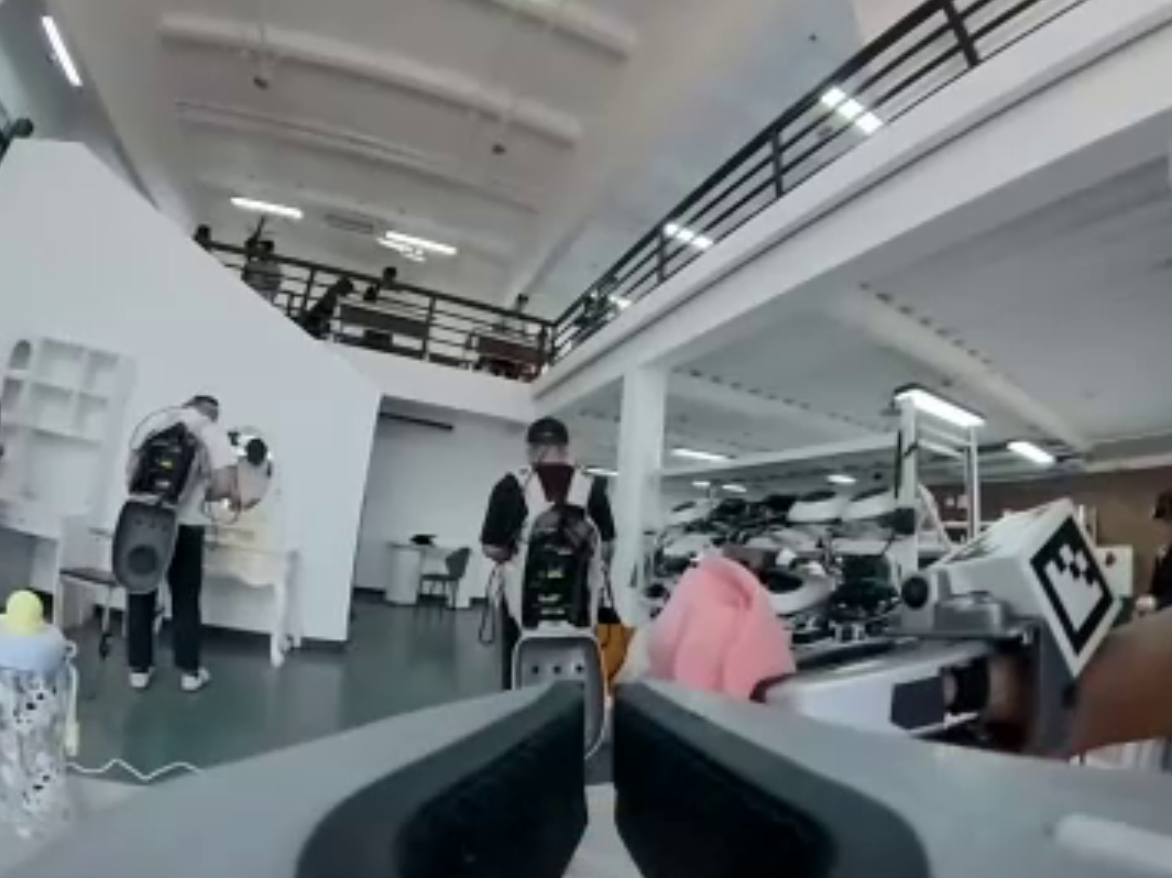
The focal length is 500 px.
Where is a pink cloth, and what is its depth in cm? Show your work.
Position in the image: (718, 638)
Opposite edges: (666, 612), (788, 641)
Size in the image = √((788 - 666)² + (641 - 612)²) = 125 px
Actual size ≈ 5.5 cm
Distance = focal length × actual size / size in the image = 500 × 5.5 / 125 = 22.0 cm
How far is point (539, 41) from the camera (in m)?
4.071
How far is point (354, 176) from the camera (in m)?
5.640
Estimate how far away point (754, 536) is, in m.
2.490
